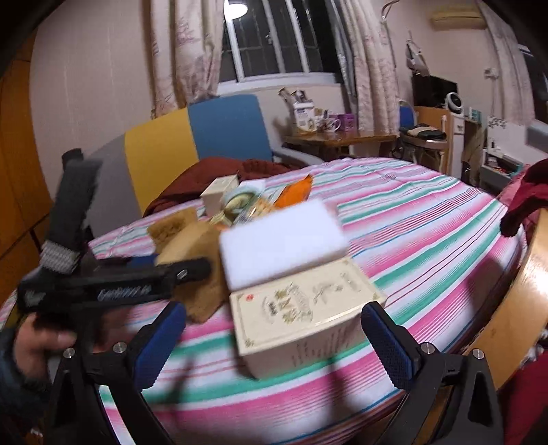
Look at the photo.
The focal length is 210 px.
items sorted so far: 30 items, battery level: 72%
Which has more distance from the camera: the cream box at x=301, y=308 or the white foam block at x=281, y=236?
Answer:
The white foam block
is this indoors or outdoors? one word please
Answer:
indoors
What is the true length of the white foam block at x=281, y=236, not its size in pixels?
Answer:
Approx. 0.100 m
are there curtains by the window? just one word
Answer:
yes
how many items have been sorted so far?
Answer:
30 items have been sorted so far.
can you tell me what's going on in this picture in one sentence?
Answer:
a pale block-shaped object sits under another white one on a striped surface, with a pile of small items behind them, a blurry hand holding a black device on the left and a room with curtains in the background.
